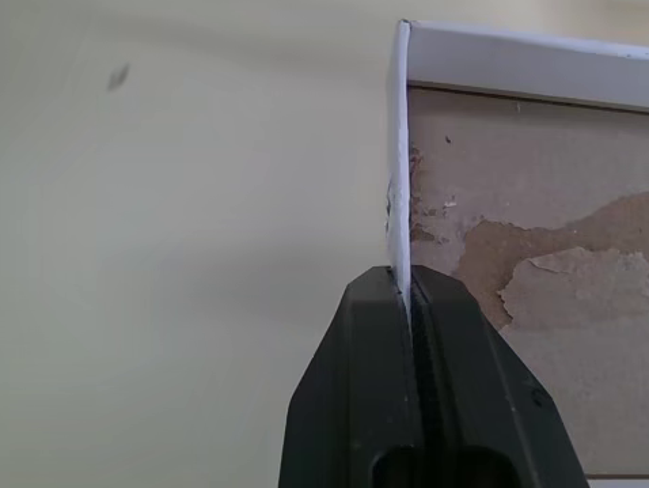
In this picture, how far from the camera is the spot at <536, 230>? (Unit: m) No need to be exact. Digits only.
0.11
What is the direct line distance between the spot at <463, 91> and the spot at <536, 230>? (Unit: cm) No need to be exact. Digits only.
4
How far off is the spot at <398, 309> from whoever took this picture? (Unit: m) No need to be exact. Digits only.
0.08
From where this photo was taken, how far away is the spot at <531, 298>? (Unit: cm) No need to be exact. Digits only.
11
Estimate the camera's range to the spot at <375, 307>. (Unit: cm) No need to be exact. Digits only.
8
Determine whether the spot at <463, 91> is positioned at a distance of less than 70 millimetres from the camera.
No
